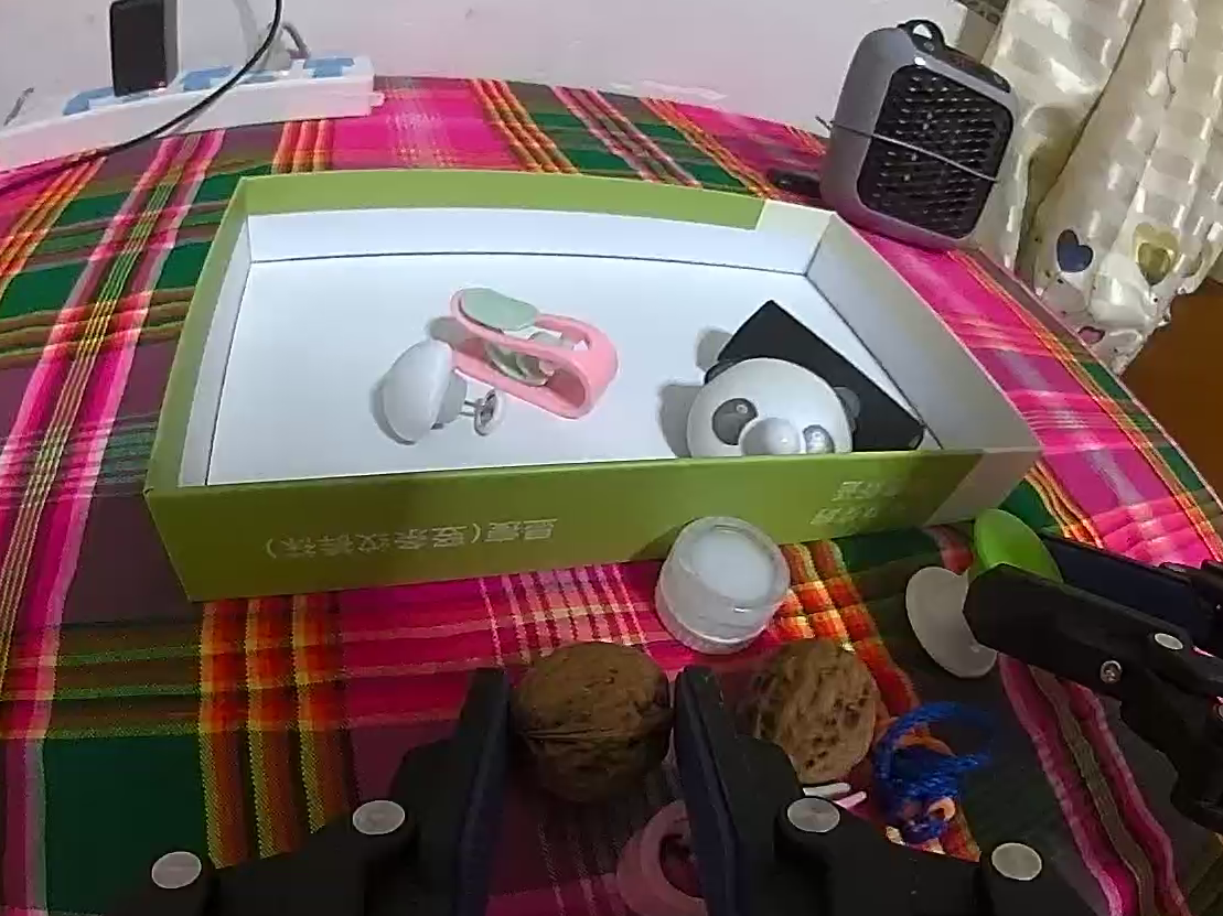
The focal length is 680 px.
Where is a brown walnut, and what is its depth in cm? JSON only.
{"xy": [589, 732], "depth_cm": 10.7}
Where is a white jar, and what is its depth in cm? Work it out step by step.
Pixel: (725, 583)
Opposite edges: (681, 643), (758, 528)
Apparent size = sqrt((758 - 681)^2 + (643 - 528)^2) = 138 px
True size ≈ 3.1 cm
Depth = focal length * true size / apparent size = 680 * 3.1 / 138 = 15.3 cm
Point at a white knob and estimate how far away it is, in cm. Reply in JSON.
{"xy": [416, 394], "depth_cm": 16.0}
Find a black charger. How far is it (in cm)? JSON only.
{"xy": [145, 42], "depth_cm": 26.5}
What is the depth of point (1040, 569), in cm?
14.3
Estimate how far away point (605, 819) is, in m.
0.121
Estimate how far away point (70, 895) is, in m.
0.083
